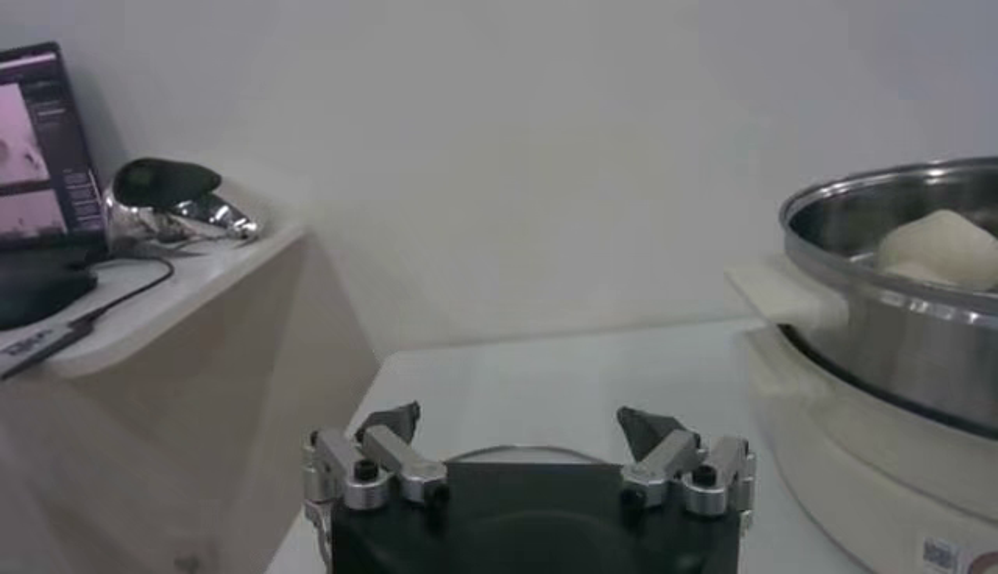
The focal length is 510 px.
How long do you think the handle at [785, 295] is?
Looks like 7.2 cm.

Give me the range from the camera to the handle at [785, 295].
The handle at [785, 295] sits about 31.2 cm away.

